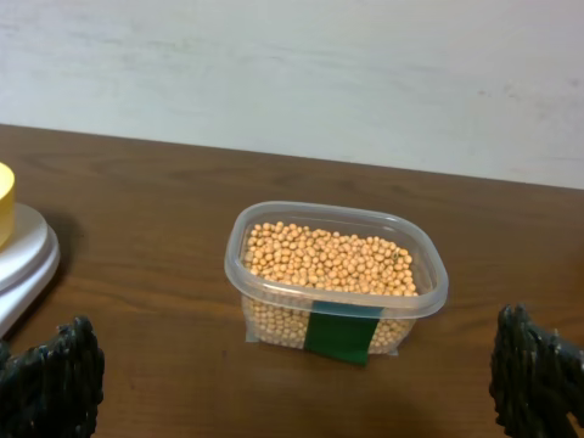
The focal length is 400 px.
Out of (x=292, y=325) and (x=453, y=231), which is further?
(x=453, y=231)

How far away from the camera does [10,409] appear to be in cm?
6.8

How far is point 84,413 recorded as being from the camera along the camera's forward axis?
0.290 ft

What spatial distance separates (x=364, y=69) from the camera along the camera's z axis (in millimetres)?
554

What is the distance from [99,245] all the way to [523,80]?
594mm

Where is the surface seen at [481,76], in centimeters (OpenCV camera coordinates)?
(26.9, -20.3, 55.9)

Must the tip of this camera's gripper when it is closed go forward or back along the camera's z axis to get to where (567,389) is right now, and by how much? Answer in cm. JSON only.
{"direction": "back", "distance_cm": 2.7}

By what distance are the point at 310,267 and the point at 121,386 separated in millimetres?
154

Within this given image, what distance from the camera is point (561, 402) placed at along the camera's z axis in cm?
6.7

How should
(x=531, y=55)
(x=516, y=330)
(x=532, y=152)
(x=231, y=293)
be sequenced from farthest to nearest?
(x=532, y=152), (x=531, y=55), (x=231, y=293), (x=516, y=330)

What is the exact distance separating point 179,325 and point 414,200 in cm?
36.0

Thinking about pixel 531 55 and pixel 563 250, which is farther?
pixel 531 55

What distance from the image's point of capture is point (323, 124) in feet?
1.95

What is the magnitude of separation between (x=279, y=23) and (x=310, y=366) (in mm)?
438

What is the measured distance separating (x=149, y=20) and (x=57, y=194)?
0.847 ft

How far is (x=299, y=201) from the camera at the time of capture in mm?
497

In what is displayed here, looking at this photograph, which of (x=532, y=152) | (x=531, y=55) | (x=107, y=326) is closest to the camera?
(x=107, y=326)

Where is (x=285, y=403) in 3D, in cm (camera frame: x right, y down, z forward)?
(-0.4, 12.3, 26.2)

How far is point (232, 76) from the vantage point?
1.829 ft

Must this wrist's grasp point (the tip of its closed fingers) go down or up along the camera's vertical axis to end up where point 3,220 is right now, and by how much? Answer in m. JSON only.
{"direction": "up", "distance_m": 0.033}

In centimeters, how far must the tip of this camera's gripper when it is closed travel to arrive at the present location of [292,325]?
18.3

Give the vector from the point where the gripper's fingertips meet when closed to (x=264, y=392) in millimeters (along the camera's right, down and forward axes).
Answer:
(-17, 83, 173)

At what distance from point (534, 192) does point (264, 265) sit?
51.0 centimetres

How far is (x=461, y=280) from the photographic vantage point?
39.7 centimetres

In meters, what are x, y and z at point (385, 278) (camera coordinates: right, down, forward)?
(0.072, 0.045, 0.305)

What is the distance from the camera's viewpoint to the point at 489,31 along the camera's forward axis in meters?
0.53

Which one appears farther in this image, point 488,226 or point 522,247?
point 488,226
